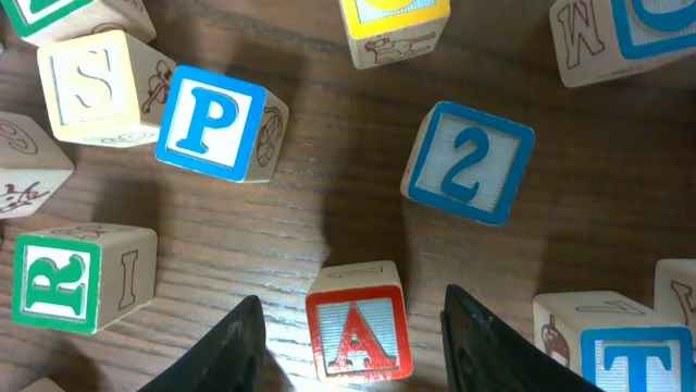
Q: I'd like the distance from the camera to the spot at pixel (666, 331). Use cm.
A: About 9.8 cm.
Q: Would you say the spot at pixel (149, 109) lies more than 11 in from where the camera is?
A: Nope
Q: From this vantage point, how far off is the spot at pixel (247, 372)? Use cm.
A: Depth: 8.3 cm.
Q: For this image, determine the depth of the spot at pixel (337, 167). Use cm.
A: 13.4 cm or so.
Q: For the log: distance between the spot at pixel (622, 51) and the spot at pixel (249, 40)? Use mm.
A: Looks like 121 mm.
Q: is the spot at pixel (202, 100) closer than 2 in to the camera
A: Nope
